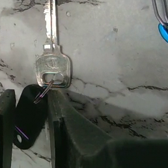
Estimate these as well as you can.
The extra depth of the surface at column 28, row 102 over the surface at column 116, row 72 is 2.2 centimeters.
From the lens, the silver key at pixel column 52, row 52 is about 15.1 centimeters away.
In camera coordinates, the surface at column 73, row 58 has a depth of 14.5 centimeters.
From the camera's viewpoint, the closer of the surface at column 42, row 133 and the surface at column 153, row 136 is the surface at column 153, row 136.
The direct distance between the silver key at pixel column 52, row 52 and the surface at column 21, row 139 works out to 6.1 centimeters.
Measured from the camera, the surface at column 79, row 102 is 14.7 centimeters away.
